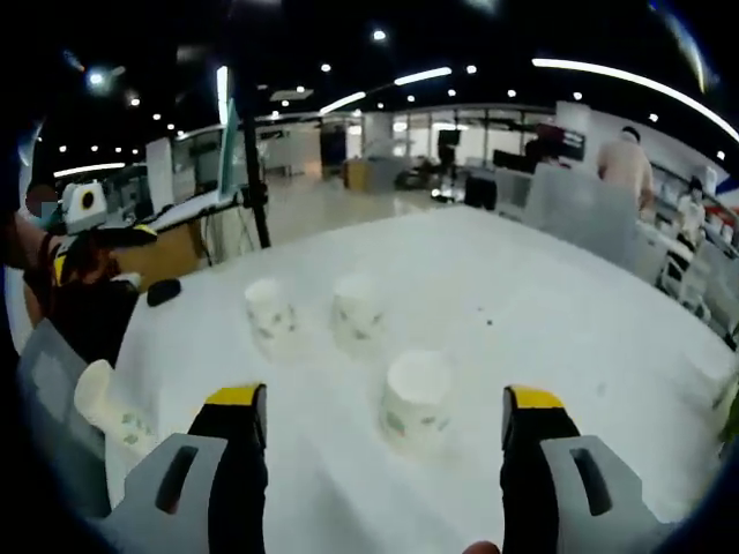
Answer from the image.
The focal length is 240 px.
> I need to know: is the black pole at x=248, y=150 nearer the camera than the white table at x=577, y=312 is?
Nope
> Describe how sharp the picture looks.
The picture is rather soft and blurry, with little fine detail.
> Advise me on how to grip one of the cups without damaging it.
Squeeze gently around its sides.
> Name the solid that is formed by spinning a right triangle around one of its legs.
Spinning a right triangle around one of its legs forms a cone.
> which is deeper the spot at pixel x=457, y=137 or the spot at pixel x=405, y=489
The spot at pixel x=457, y=137, I'd say.
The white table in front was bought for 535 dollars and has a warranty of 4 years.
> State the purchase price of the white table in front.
535 dollars
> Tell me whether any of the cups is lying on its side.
Yes, the cup at the left edge of the table is tipped over.
